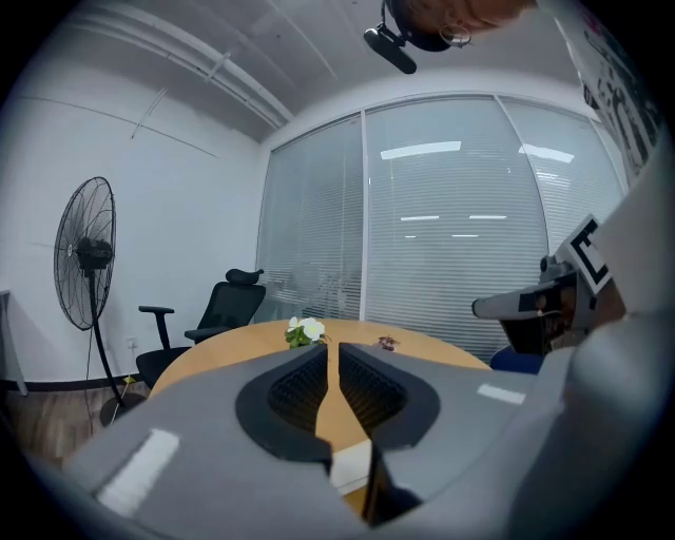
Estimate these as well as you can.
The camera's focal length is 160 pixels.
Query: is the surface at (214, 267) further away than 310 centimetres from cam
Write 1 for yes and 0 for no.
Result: 0
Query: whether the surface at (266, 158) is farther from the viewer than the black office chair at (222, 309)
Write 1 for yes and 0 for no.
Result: 1
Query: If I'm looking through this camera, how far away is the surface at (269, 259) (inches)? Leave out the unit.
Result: 55.5
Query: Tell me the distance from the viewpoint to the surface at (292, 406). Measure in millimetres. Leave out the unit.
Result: 69
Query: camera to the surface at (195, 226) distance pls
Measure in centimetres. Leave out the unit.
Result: 112.0
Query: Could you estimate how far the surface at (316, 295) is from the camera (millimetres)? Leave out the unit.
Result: 1149
